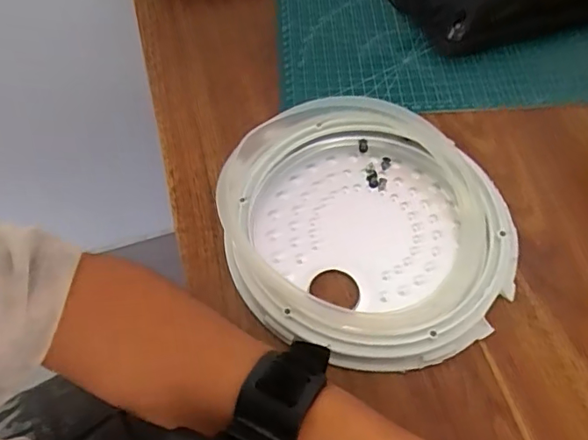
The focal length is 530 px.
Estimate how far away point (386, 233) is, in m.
0.35
